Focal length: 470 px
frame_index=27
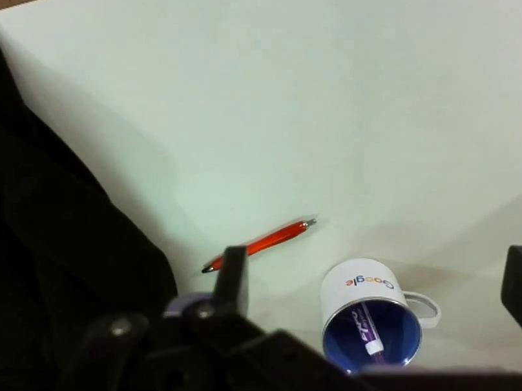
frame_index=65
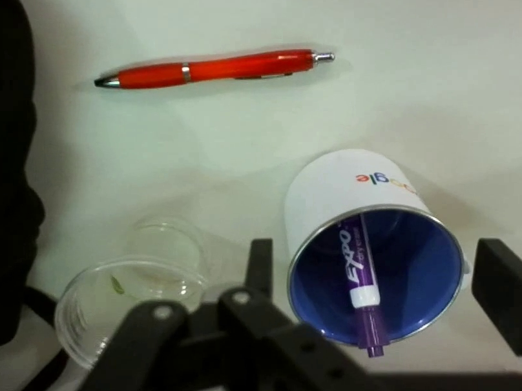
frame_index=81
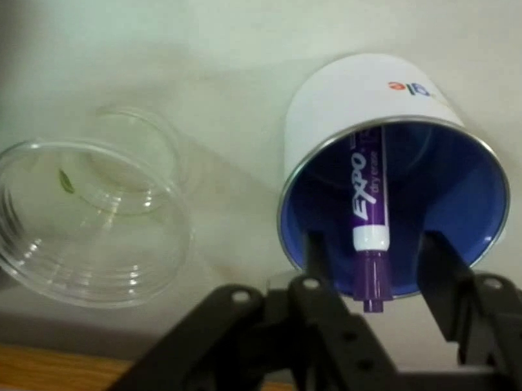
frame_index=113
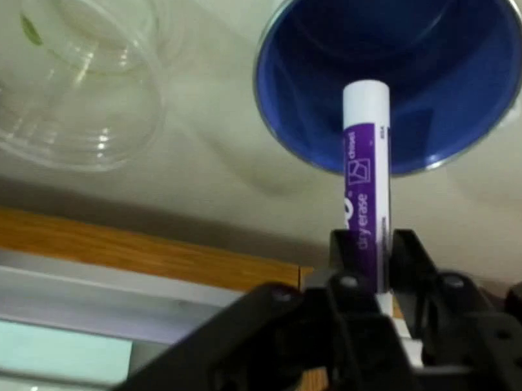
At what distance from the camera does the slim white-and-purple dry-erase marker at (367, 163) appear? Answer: 0.164 m
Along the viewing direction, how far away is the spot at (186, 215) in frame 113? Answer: 0.368 m
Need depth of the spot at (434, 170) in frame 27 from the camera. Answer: 0.477 m
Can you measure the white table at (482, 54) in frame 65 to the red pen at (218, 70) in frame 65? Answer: 0.158 m
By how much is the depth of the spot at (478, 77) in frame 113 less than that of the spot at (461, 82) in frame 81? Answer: 0.052 m
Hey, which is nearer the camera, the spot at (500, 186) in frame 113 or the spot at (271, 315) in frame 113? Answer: the spot at (271, 315) in frame 113
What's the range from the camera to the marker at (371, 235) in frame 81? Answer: 0.223 m
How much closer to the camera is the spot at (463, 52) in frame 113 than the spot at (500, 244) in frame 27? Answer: 0.298 m
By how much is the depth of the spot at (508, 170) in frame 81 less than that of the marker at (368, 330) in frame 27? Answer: 0.203 m
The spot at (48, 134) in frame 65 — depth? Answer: 0.299 m
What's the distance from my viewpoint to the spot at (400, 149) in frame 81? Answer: 0.267 m
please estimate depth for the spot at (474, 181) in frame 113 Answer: 0.318 m
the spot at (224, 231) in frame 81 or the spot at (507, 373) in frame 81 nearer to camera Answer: the spot at (507, 373) in frame 81
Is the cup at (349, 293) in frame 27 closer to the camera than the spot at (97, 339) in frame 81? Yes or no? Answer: no
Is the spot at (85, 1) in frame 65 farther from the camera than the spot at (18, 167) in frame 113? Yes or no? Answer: no
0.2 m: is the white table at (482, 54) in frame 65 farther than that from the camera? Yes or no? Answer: yes
